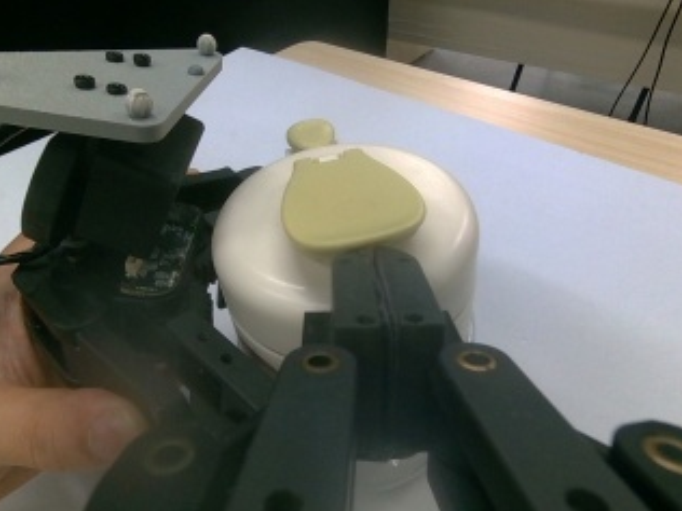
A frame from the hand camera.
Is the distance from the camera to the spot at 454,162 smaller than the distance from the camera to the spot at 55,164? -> Nope
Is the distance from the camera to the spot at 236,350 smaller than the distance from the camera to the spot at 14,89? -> Nope
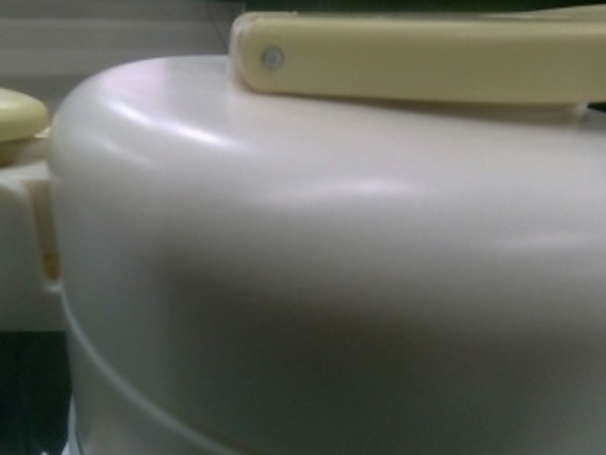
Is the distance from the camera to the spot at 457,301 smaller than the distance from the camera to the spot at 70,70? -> Yep
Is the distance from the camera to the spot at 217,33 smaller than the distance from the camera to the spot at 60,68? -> Nope
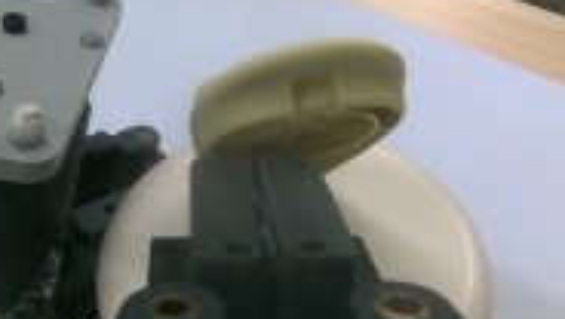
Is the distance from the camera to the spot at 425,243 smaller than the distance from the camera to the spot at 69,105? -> Nope
